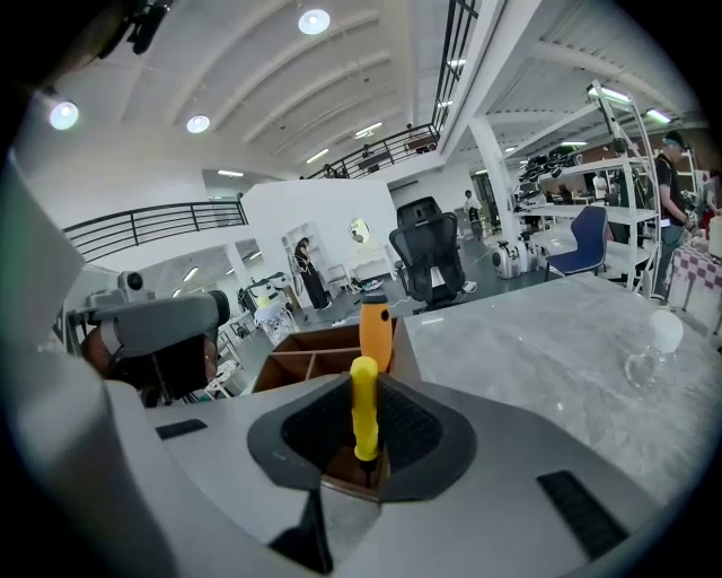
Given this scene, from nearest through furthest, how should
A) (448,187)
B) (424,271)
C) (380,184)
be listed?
(424,271), (380,184), (448,187)

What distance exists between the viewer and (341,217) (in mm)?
3676

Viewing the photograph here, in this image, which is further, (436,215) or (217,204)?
(217,204)

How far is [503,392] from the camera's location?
0.202m

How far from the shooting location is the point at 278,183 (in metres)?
3.623

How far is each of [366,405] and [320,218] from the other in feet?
13.727

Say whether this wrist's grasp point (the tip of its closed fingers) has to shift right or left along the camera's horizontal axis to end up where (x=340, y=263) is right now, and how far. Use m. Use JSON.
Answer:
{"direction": "left", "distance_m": 0.570}

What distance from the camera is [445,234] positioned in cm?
118.1

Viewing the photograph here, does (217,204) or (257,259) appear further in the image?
(257,259)

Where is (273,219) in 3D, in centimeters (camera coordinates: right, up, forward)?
(-235.5, 183.2, 395.2)

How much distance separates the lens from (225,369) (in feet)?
4.396

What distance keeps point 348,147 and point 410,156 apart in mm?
3119

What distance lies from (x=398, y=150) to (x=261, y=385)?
6.152 m

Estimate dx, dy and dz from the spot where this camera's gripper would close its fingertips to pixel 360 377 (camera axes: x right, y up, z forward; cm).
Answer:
(0.5, -0.2, -0.7)

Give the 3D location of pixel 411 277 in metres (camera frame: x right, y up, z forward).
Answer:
(0.406, 0.110, 1.437)

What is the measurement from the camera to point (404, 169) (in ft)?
14.054

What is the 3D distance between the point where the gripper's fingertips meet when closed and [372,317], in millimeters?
42

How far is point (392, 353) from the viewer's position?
14.2cm

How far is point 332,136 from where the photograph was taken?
209.83 inches

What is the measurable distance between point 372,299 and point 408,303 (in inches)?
92.67

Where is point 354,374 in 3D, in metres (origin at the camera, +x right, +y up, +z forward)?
(-0.006, -0.053, 0.101)

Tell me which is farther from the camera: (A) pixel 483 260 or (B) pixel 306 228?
(B) pixel 306 228

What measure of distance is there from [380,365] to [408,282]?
139.1 centimetres

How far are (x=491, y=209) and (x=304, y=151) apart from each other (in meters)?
7.884

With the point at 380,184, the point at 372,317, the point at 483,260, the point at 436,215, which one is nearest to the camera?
the point at 372,317

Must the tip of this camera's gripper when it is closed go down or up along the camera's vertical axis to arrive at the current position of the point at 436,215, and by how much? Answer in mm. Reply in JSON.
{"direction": "up", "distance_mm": 588}

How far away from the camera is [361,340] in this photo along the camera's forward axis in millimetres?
136
